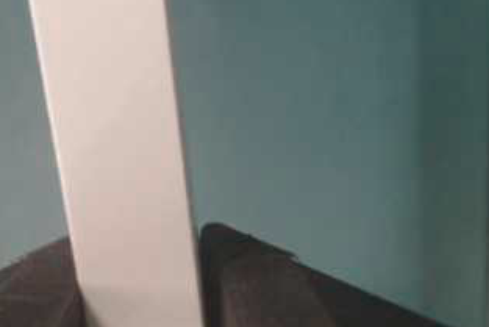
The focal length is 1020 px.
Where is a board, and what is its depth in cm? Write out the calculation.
Position in the image: (114, 150)
Opposite edges: (58, 166), (182, 148)
Size in the image = √((182 − 58)² + (166 − 148)²) = 125 px
Physical size ≈ 1.4 cm
Distance = focal length × physical size / size in the image = 1020 × 1.4 / 125 = 11.4 cm
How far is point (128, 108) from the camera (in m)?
0.113
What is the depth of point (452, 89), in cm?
47.7
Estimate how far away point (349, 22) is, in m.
0.466
